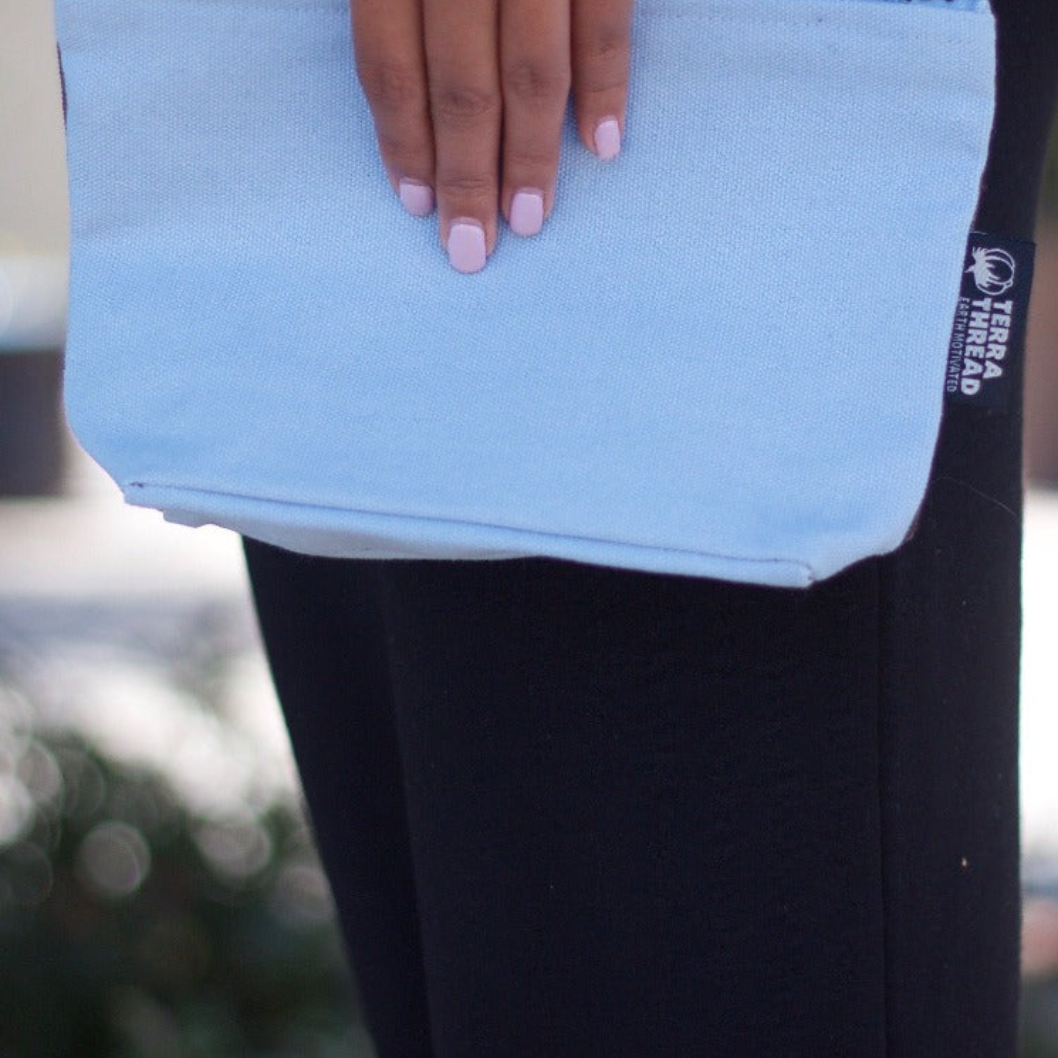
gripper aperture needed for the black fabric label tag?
1.7 centimetres.
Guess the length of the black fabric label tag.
4.1 centimetres.
